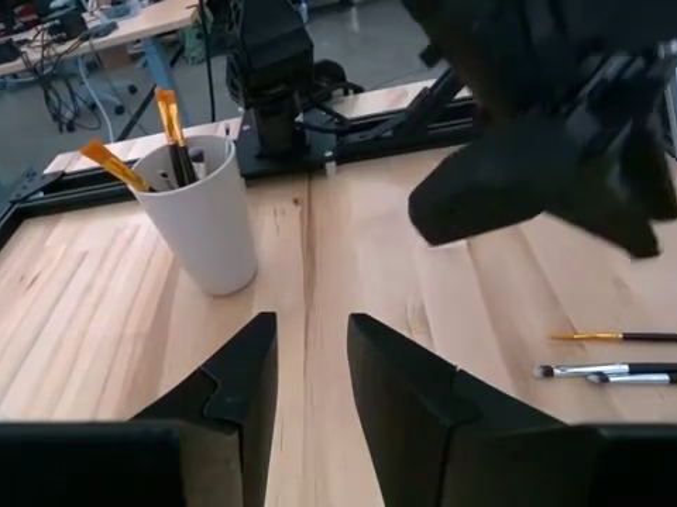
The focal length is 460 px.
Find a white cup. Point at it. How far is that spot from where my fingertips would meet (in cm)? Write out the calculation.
Where the fingertips would meet: at (315, 337), depth ≈ 11.0 cm
White cup: at (199, 211), depth ≈ 33.7 cm
Ahead = object depth − fingertip depth = 33.7 − 11.0 = 22.7 cm
Right of the fingertips ≈ -6.4 cm
Down from the fingertips ≈ -5.3 cm
Total distance = √(ahead² + right² + down²) = √(22.7² + (-6.4)² + (-5.3)²) = 24.2 cm
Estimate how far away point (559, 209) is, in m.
0.217
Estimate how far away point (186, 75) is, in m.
3.415
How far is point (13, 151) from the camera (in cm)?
321.4
